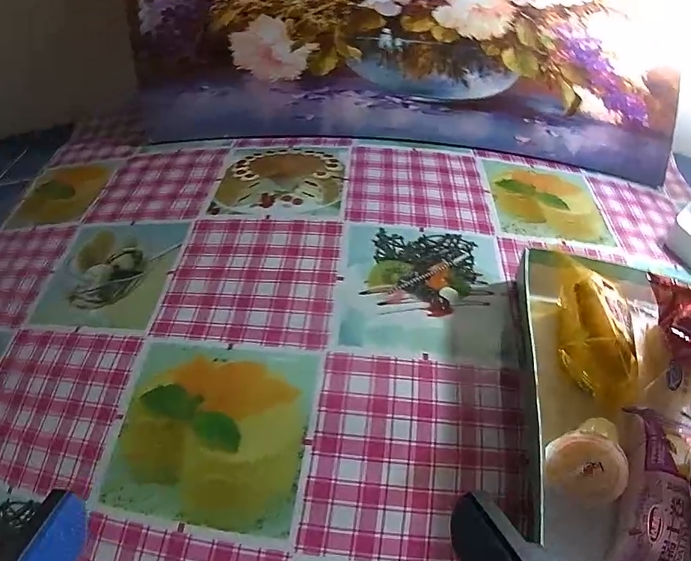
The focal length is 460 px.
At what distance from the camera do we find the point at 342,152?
446 millimetres

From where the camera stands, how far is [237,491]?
0.715 ft

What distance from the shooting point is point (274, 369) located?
0.273 meters

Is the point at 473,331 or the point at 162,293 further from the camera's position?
the point at 162,293

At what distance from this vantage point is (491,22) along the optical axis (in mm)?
383

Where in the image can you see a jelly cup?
[586, 470]

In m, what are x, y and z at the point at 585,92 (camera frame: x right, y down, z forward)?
(0.252, -0.203, 0.402)

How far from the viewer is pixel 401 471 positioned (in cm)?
22.8

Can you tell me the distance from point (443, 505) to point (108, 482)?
18.8 centimetres

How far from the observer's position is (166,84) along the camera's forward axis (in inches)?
17.55

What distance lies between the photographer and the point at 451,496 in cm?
21.8

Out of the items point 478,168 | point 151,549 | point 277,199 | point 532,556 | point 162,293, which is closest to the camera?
point 532,556

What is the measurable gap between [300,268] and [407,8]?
282mm

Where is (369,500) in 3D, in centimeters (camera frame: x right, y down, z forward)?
(1.5, 11.2, 21.7)

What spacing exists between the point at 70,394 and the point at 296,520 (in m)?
0.173

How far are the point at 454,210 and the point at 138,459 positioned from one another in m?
0.306

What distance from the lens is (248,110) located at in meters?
0.459

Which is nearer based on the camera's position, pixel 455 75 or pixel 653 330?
pixel 653 330

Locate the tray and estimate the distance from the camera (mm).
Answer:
(530,377), 245 mm
